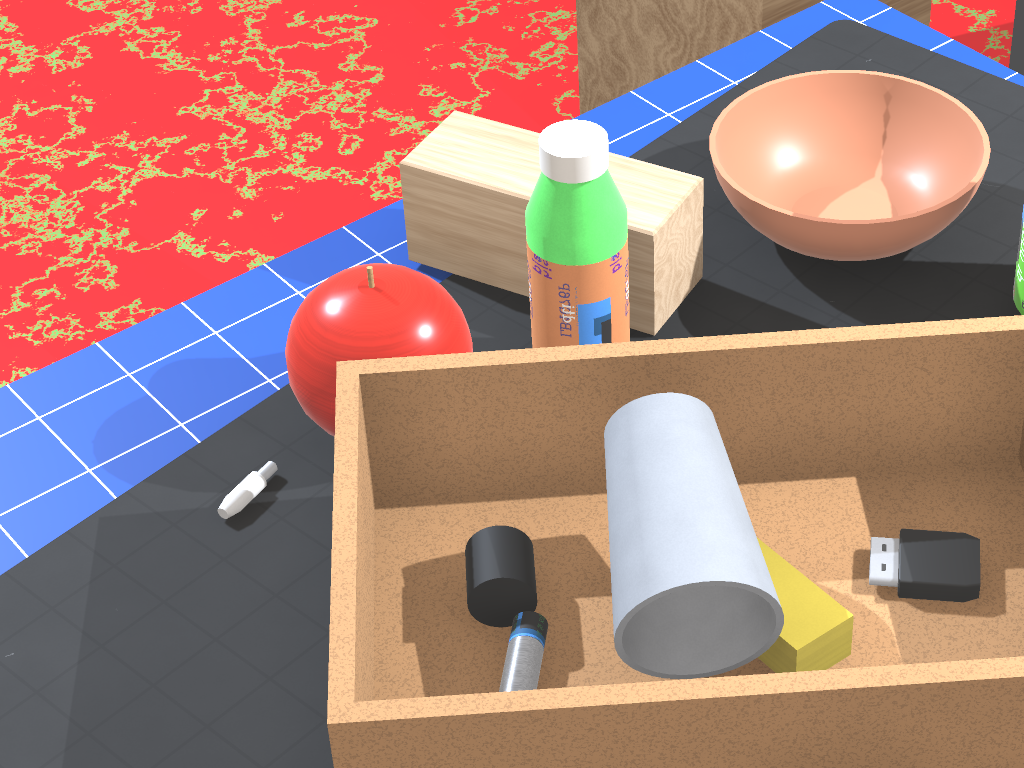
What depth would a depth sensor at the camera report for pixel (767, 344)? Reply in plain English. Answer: Around 899 millimetres.
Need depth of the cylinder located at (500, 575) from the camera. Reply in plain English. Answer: 864 millimetres, roughly.
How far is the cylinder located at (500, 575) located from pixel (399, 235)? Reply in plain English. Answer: Approximately 290 millimetres.
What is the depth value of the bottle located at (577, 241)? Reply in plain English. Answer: 939 millimetres or so.
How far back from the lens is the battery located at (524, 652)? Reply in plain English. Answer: It's 851 millimetres away.
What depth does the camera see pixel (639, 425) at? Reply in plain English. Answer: It's 858 millimetres away.
